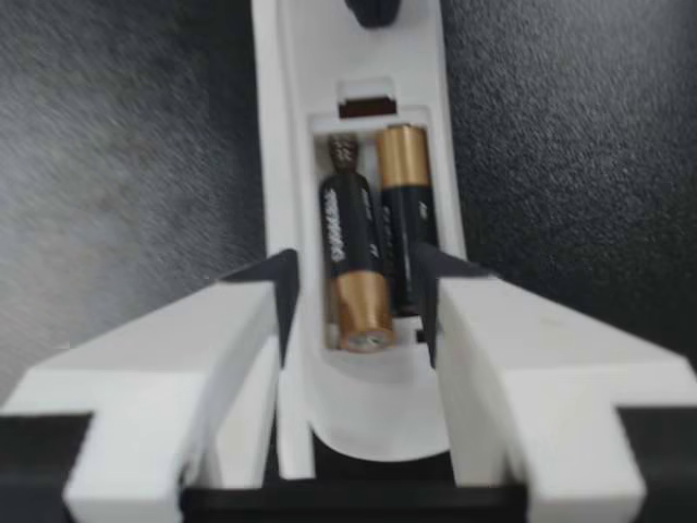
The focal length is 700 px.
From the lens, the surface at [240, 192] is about 206 mm away.
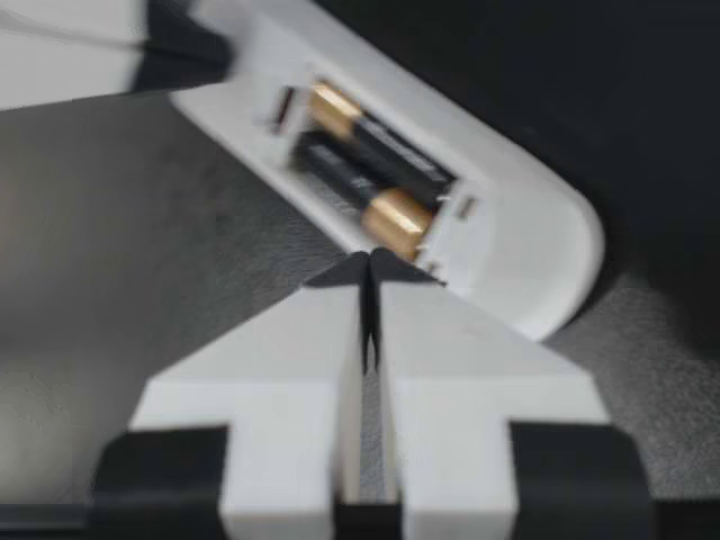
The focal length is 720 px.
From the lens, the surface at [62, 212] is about 322 mm away.
